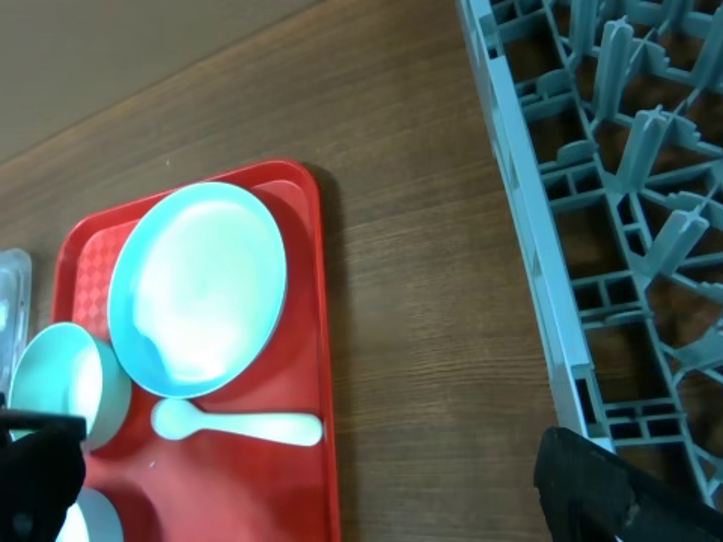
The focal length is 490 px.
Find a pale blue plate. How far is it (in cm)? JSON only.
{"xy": [198, 286], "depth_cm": 42.9}
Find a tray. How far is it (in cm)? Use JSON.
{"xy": [214, 487], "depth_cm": 37.3}
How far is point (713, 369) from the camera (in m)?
0.26
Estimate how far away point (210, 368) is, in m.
0.40
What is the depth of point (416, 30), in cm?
40.2
